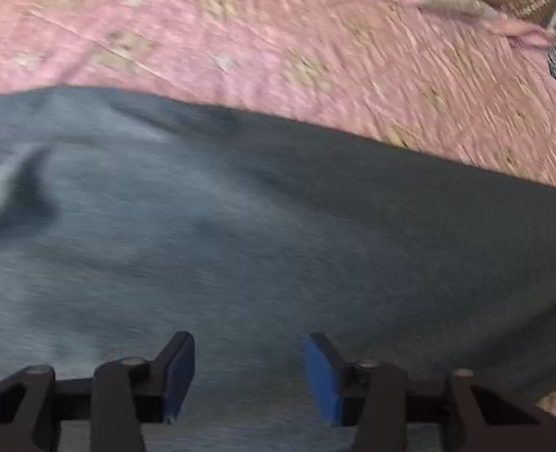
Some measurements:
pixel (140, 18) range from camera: 13.1 inches.
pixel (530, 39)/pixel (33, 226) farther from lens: Pixel (530, 39).
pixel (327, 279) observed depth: 10.5 inches.
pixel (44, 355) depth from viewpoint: 7.7 inches.
